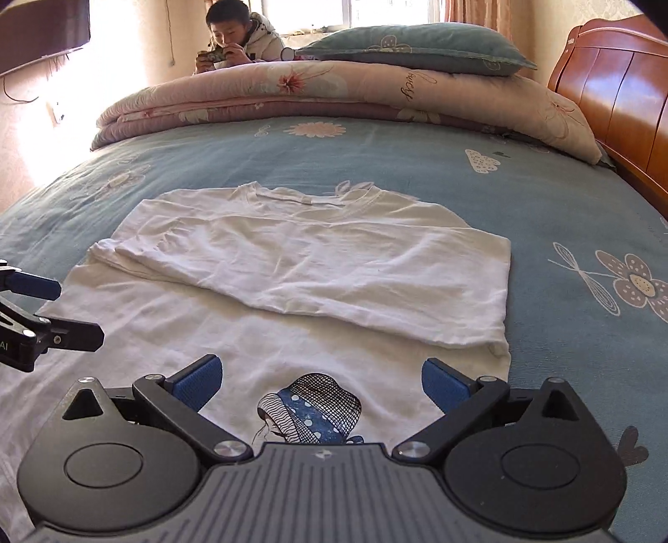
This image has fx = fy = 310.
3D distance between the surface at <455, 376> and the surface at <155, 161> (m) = 0.750
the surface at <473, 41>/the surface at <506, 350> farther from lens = surface at <473, 41>
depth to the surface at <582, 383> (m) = 0.167
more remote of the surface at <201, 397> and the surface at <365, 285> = surface at <365, 285>
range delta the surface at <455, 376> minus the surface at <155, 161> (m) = -0.511
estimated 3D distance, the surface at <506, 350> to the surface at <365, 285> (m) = 0.120
